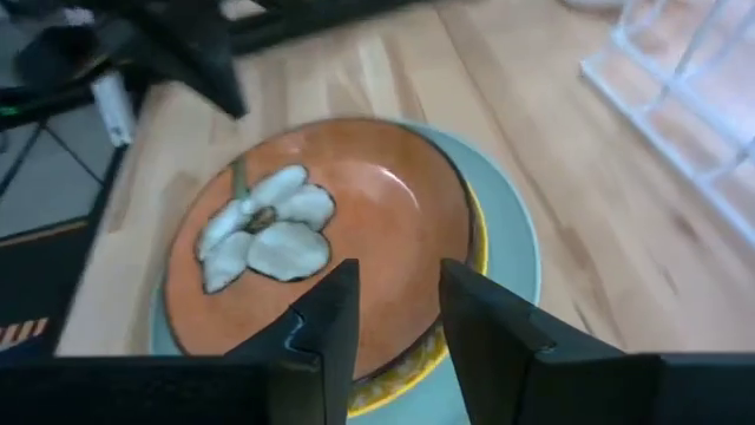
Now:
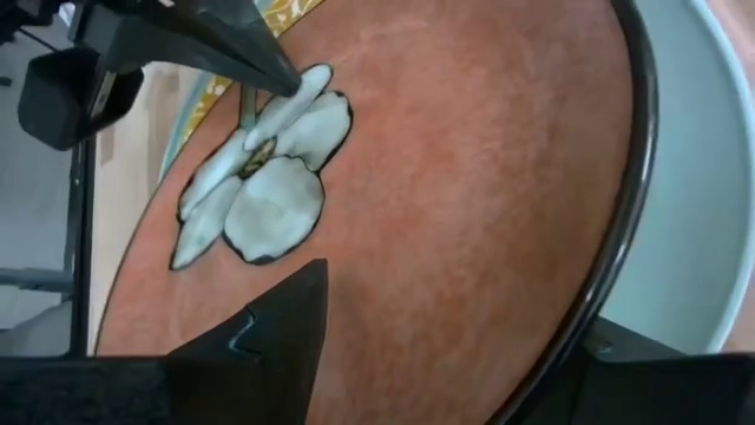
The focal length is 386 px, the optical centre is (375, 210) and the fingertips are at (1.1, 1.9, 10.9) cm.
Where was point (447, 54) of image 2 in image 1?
[387, 178]
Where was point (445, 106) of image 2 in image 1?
[392, 203]
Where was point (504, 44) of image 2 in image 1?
[417, 180]
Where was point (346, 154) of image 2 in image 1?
[337, 222]
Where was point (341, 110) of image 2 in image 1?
[324, 196]
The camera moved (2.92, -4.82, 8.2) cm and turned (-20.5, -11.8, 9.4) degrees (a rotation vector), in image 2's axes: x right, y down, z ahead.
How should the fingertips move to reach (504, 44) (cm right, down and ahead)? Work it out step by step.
In image 1: (417, 180)
Lens distortion: too large to triangulate
Depth by eye ≈ 13.4 cm
Right of the camera = (x - centre x) * depth / focal length = (504 - 375) * 13.4 / 386 = 4.5 cm
Down from the camera = (y - centre y) * depth / focal length = (44 - 210) * 13.4 / 386 = -5.8 cm
From the fingertips = (right, down, depth) - fingertips = (4.5, -5.8, 13.4) - (1.1, 1.9, 10.9) = (3.4, -7.7, 2.5) cm
Would the fingertips close on that exact spot? no
